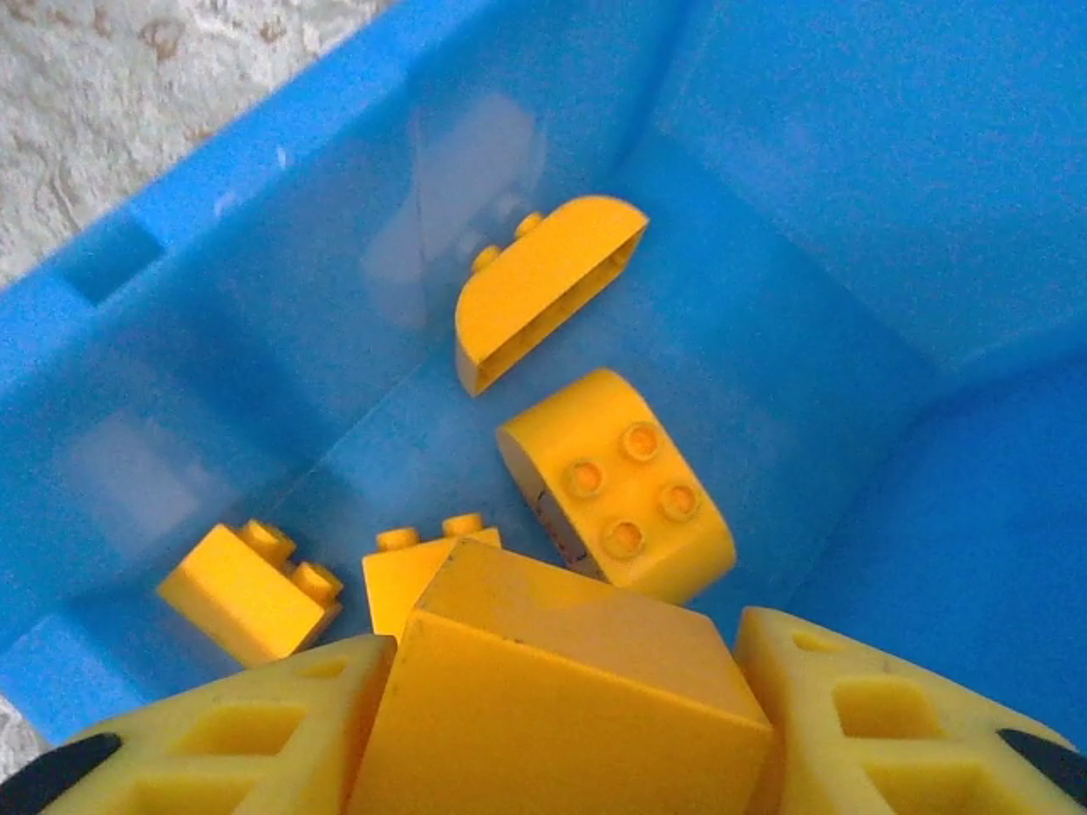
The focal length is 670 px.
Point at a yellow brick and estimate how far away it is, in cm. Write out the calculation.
Position in the image: (561, 680)
Endpoints: (390, 671), (755, 785)
Apparent size = √((755 - 390)² + (785 - 671)²) = 382 px
True size ≈ 3.8 cm
Depth = focal length × true size / apparent size = 670 × 3.8 / 382 = 6.7 cm
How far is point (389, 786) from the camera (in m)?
0.066
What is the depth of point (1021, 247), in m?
0.168
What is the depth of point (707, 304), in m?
0.214
